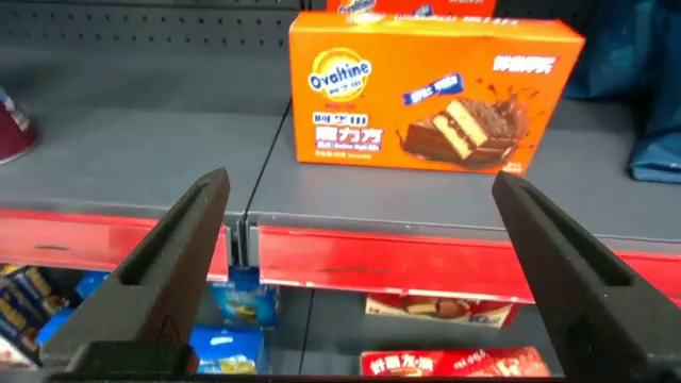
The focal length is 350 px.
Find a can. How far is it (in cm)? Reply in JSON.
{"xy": [17, 131], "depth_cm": 26.4}
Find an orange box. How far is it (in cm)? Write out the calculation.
Position in the image: (427, 92)
Edge pixels: (292, 85), (558, 98)
Apparent size = sqrt((558 - 292)^2 + (98 - 85)^2) = 266 px
True size: about 16.8 cm
Depth = focal length * true size / apparent size = 350 * 16.8 / 266 = 22.1 cm
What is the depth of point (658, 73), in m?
0.304
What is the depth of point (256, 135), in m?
0.294
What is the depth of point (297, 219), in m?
0.220
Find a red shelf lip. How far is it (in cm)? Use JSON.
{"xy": [325, 259], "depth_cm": 22.3}
